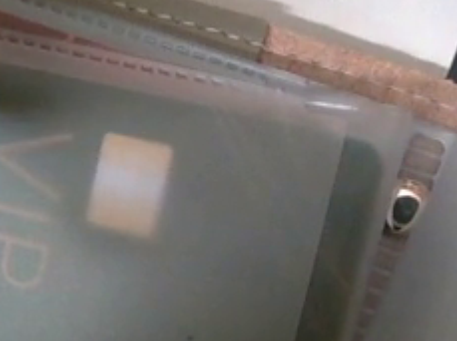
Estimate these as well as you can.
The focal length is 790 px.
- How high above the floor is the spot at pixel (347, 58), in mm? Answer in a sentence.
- The spot at pixel (347, 58) is 0mm above the floor.
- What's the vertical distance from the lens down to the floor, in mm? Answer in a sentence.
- The lens's height over the floor is 98mm.
